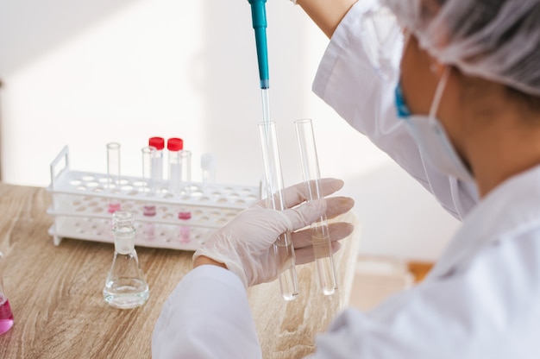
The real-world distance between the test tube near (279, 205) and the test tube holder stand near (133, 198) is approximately 21 cm.
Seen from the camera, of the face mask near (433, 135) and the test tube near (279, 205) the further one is the test tube.
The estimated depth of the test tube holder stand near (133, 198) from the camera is 122 cm.
